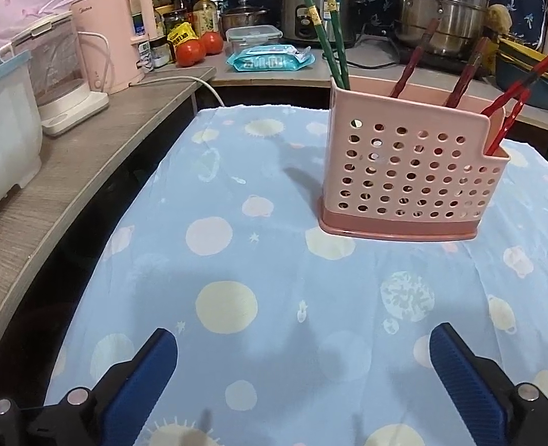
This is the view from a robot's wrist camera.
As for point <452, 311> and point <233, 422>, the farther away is point <452, 311>.
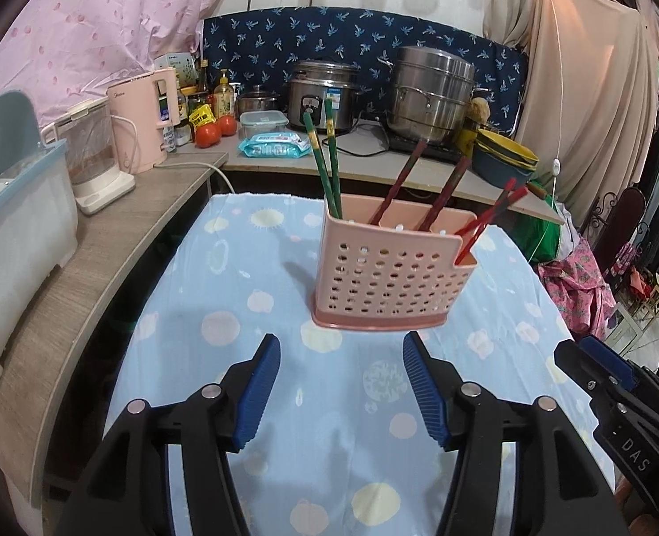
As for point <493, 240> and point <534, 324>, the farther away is point <493, 240>.
